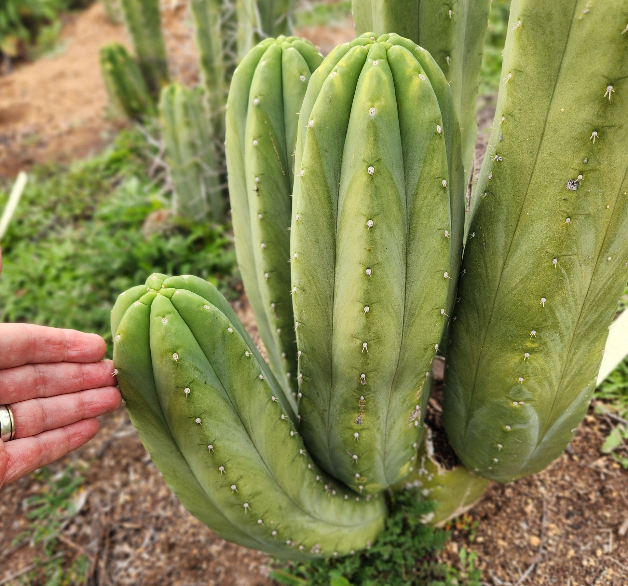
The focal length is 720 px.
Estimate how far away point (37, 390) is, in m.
0.47
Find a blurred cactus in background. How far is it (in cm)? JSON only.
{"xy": [190, 154], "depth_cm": 99.2}
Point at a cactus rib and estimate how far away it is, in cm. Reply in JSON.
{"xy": [372, 253], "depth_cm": 42.3}
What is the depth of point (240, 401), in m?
0.45
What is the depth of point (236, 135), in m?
0.52
